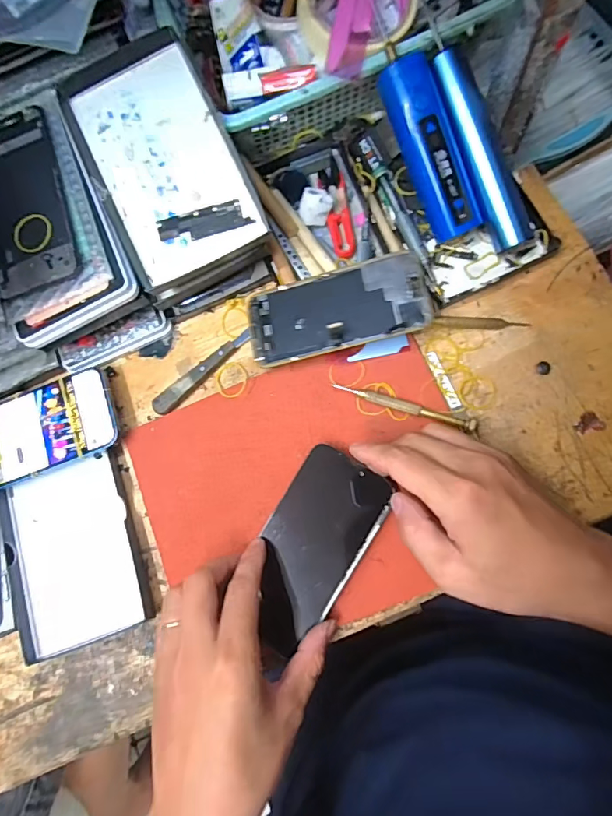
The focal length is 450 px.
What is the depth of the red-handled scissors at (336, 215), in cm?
39.7
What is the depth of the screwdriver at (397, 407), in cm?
35.5
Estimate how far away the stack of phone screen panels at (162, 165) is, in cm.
36.4
